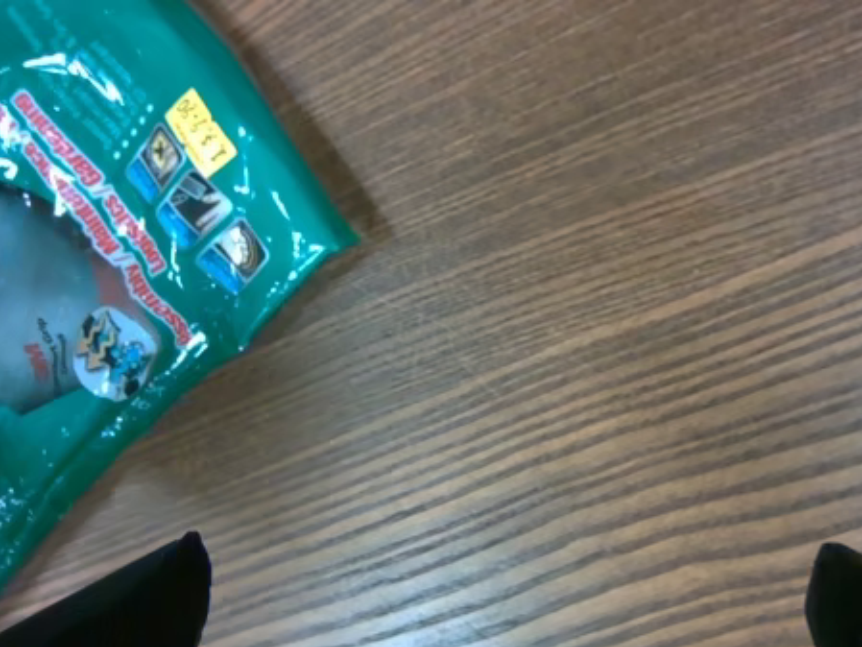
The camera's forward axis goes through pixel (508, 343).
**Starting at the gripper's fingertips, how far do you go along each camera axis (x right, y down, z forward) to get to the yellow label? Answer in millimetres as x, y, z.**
(-84, -92, 75)

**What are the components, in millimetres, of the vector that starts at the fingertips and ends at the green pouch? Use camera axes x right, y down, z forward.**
(-113, -71, 86)

